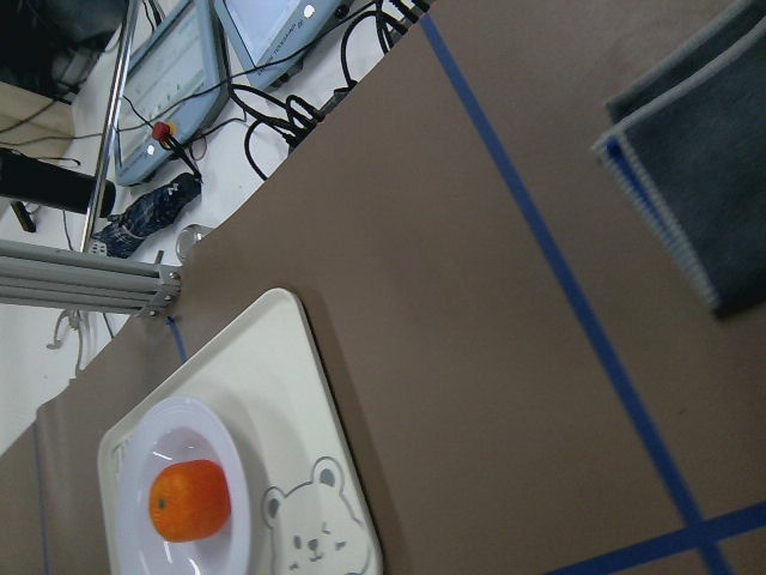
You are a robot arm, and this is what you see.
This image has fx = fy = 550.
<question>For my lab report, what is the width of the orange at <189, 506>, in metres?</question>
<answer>0.070 m</answer>
